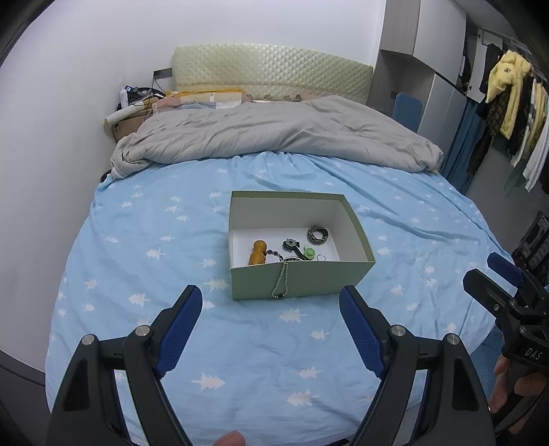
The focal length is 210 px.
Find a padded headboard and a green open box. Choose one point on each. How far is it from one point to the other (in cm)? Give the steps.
Padded headboard: at (271, 72), depth ≈ 138.6 cm
Green open box: at (301, 279), depth ≈ 34.1 cm
Offset in the image plane ≈ 138.3 cm
Depth offset = 138.6 − 34.1 = 104.5 cm
Distance = √(offset in the image plane² + depth offset²) = √(138.3² + 104.5²) = 173.3 cm
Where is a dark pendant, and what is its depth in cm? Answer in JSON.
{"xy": [291, 244], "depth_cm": 46.0}
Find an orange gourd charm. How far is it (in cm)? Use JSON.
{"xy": [258, 253], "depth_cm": 41.9}
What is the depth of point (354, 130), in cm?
103.3
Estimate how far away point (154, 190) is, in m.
0.568
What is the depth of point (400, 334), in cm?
6.8
